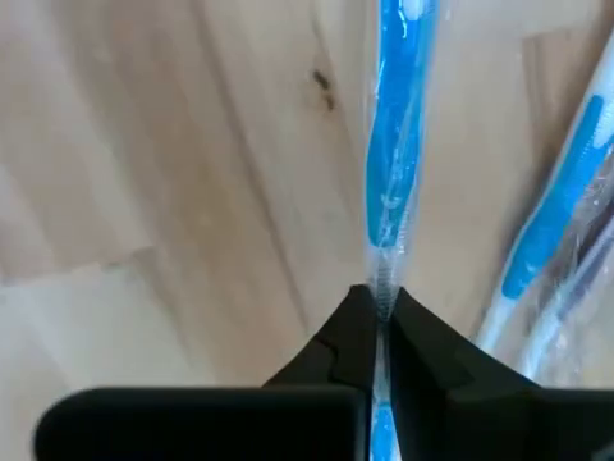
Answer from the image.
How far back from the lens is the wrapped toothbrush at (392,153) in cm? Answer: about 10.8 centimeters
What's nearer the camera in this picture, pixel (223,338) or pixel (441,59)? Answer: pixel (441,59)
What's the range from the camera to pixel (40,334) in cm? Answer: about 12.8 centimeters
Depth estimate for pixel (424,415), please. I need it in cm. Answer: about 6.7 centimeters
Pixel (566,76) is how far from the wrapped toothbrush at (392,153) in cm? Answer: about 5.0 centimeters
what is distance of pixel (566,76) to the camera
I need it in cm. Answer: about 10.4 centimeters
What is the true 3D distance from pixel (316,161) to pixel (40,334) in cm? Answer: about 9.7 centimeters
